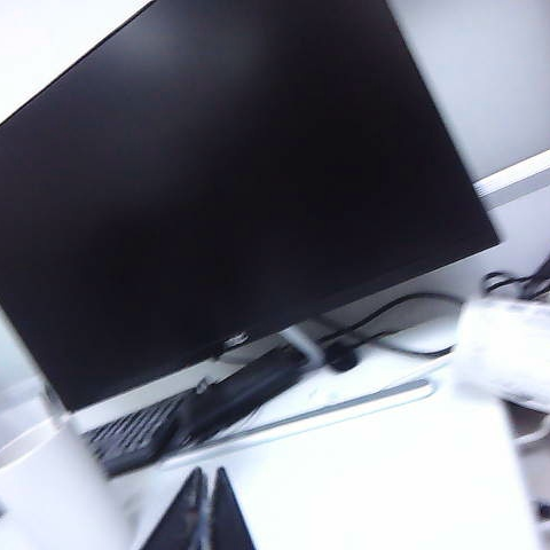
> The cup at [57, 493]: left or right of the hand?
Left.
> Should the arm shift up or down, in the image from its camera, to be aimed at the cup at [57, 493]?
Down.
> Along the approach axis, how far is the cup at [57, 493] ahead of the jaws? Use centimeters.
20.0 centimetres.
